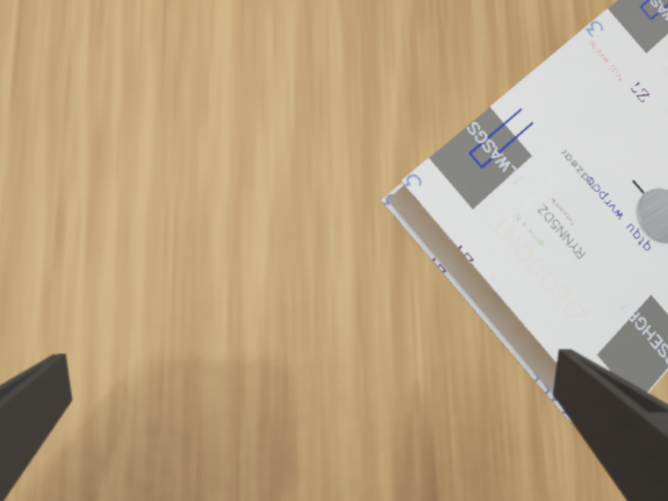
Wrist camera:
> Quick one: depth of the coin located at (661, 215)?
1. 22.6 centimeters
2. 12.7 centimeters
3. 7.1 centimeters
1. 22.6 centimeters
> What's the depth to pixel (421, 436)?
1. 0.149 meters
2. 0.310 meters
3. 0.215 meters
3. 0.215 meters
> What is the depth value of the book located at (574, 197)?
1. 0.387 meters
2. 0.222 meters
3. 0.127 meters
2. 0.222 meters
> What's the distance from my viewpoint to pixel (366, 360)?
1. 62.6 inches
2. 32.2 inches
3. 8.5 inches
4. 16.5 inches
3. 8.5 inches
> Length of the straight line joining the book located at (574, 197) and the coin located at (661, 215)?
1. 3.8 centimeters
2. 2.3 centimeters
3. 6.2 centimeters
1. 3.8 centimeters
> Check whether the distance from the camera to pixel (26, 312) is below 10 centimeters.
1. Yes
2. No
2. No
